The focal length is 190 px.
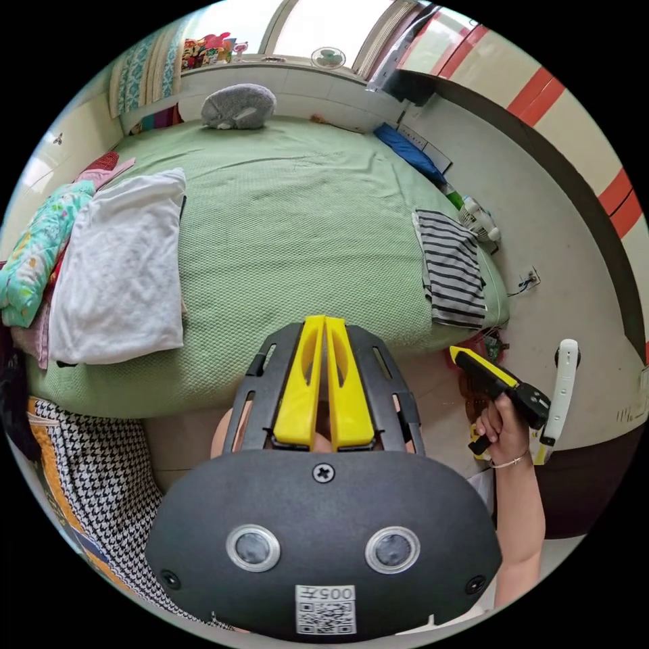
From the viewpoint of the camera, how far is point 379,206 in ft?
2.112

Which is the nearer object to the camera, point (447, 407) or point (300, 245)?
point (300, 245)

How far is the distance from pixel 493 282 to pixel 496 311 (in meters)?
0.167

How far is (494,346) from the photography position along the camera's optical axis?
949 millimetres

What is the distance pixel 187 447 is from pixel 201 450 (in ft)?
0.244

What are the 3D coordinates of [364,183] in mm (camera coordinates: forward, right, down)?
(690, 166, -648)

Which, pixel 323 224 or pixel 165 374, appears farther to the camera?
pixel 323 224

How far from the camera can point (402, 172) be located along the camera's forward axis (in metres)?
0.913

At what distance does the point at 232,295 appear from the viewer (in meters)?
0.399

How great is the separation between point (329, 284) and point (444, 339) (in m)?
0.446

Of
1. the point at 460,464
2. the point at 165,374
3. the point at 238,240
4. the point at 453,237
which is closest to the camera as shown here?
the point at 165,374

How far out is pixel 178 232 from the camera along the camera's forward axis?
303 millimetres

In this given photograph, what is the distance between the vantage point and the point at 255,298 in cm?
40.9

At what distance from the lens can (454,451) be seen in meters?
1.050

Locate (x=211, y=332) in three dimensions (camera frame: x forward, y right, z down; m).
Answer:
(0.367, -0.250, 0.006)

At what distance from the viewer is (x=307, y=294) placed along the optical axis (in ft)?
1.453

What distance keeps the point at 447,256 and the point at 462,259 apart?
8.8 centimetres

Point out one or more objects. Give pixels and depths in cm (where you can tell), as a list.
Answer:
- white sticker (325, 609)
- window (297, 27)
- bed (284, 223): 49.9 cm
